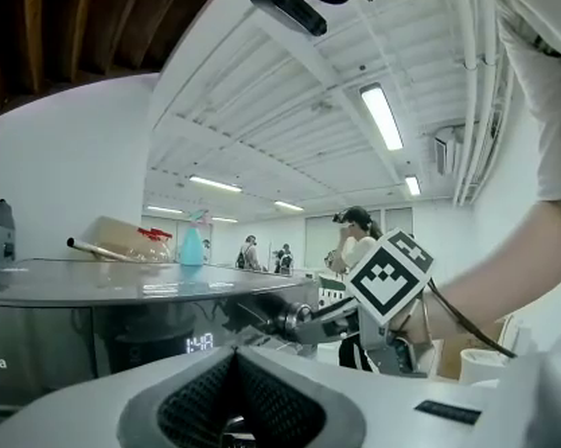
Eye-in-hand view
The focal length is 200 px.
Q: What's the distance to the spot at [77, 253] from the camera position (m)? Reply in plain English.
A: 0.97 meters, roughly.
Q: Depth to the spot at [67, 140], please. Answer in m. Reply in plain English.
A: The depth is 0.91 meters.
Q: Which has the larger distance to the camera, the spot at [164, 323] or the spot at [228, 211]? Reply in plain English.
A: The spot at [228, 211] is further.
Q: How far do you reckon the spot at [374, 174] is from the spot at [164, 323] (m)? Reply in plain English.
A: About 4.61 meters, straight-line.
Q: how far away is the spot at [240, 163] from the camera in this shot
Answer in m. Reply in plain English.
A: Close to 3.76 meters.
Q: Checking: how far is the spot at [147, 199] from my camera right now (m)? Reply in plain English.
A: Roughly 4.67 meters.
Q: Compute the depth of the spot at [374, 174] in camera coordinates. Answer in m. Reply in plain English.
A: I'd say 4.13 meters.
